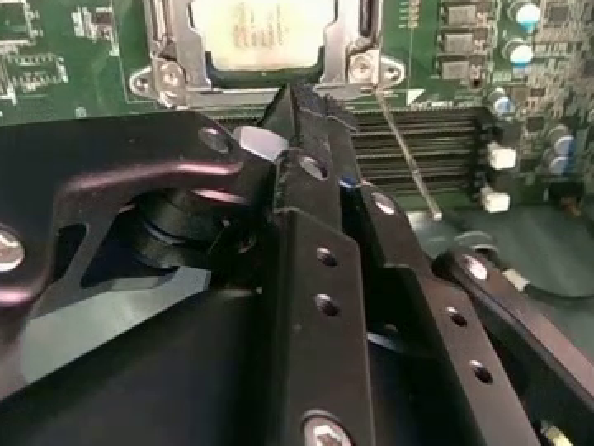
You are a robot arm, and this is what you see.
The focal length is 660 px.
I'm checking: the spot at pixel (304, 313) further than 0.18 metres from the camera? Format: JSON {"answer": false}
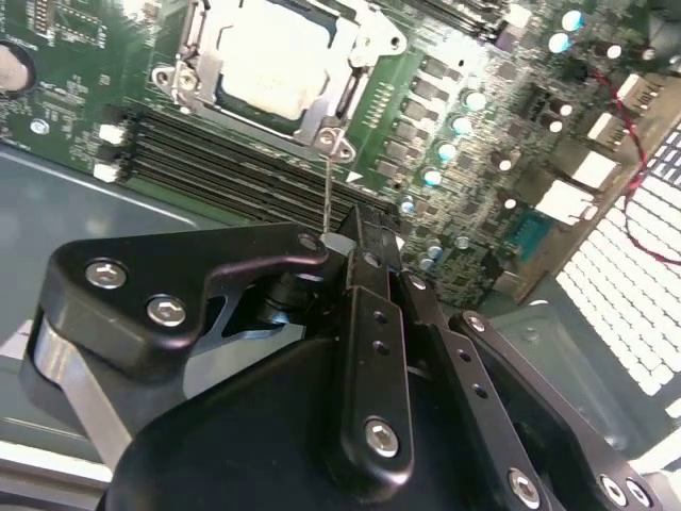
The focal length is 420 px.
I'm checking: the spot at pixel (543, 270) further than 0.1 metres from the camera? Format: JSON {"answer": true}
